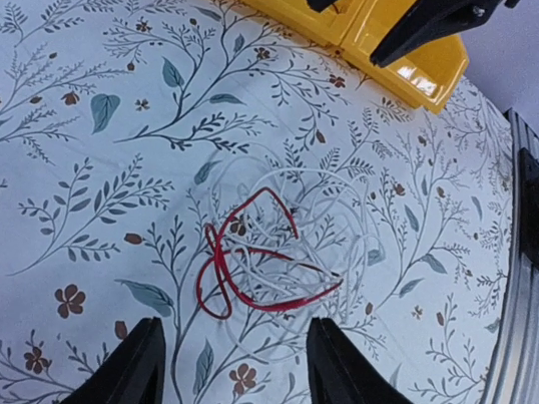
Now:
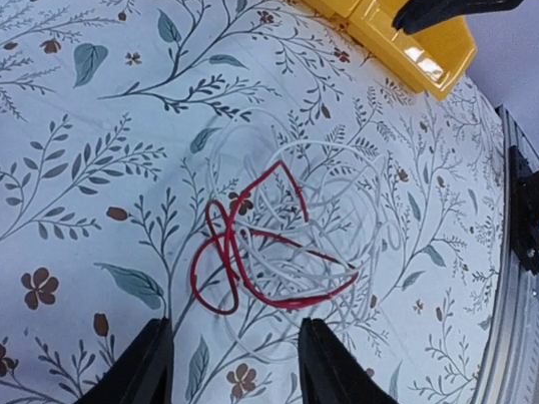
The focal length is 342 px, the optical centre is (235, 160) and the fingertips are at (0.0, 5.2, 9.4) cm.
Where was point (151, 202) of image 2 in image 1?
[162, 227]
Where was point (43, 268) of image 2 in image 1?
[73, 284]
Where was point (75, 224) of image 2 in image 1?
[98, 248]
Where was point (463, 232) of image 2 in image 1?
[466, 238]
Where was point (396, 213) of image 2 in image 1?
[392, 225]
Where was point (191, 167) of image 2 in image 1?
[196, 197]
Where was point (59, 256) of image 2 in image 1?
[86, 274]
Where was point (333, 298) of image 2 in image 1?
[316, 302]
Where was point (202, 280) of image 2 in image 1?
[206, 292]
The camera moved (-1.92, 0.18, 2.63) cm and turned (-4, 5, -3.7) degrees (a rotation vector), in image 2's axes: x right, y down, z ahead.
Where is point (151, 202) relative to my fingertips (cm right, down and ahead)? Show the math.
In image 1: (162, 227)
Lens distortion: small
Without the rotation = (162, 227) rotated by (4, -5, 3.7) degrees = (128, 198)
Parallax in x = 128 - 151 = -23 px
Pixels from centre = 128 - 235 = -107 px
Depth = (focal length * move right - pixels from centre * move ahead) / parallax = (342 * (-1.92) - (-107) * 2.63) / (-23) = (-656.64 - (-281.41)) / (-23) = -375.23 / (-23) = 16.3 cm
Right of the camera = (x - centre x) * depth / focal length = (151 - 235) * 16.3 / 342 = -4.0 cm
Down from the camera = (y - centre y) * depth / focal length = (202 - 160) * 16.3 / 342 = 2.0 cm
From the fingertips = (right, down, depth) - fingertips = (-4.0, 2.0, 16.3) - (0.0, 5.2, 9.4) = (-4.0, -3.2, 6.9) cm
Is that point where the fingertips would close? no
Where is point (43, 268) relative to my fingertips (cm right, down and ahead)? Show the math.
In image 1: (73, 284)
Lens distortion: too large to triangulate
Depth by eye ~ 12.1 cm
Right of the camera ~ -7.9 cm
Down from the camera ~ 4.4 cm
From the fingertips = (right, down, depth) - fingertips = (-7.9, 4.4, 12.1) - (0.0, 5.2, 9.4) = (-7.9, -0.8, 2.7) cm
Is that point where the fingertips would close? no
